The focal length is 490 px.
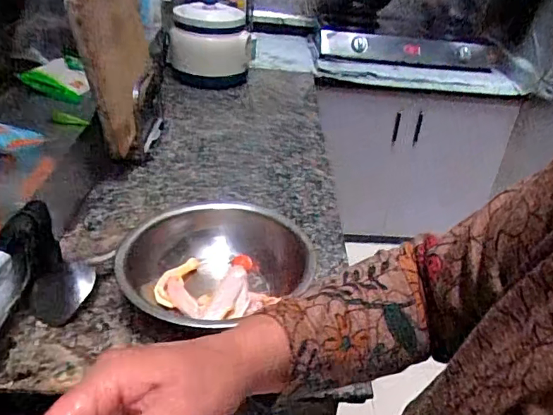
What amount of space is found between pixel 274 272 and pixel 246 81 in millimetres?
937

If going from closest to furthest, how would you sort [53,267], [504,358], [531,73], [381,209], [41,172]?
1. [504,358]
2. [53,267]
3. [41,172]
4. [531,73]
5. [381,209]

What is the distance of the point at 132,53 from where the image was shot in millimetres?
1126

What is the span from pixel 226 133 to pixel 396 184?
979 millimetres

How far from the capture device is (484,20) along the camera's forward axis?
1.770m

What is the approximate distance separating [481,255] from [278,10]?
1937 millimetres

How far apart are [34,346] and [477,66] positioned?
1.714 metres

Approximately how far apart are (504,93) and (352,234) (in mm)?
803

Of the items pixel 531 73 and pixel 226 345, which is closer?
pixel 226 345

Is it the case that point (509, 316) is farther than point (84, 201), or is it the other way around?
point (84, 201)

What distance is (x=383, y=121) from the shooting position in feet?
5.905

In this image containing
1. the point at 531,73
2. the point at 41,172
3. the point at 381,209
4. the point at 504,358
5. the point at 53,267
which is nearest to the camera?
the point at 504,358

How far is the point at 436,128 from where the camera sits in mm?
1827

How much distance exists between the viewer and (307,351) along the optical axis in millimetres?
313

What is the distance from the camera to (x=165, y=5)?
1499 mm

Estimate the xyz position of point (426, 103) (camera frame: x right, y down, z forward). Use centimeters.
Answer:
(55.9, -38.8, 177.4)

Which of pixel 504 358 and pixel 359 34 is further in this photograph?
pixel 359 34

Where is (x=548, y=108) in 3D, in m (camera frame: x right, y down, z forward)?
(0.884, -0.322, 1.520)

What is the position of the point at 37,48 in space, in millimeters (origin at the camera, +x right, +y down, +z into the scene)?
(-532, -356, 1127)

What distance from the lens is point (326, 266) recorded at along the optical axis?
82.5cm

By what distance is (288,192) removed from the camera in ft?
3.350

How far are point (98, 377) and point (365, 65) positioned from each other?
1.702 meters

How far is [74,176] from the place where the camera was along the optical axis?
3.041ft
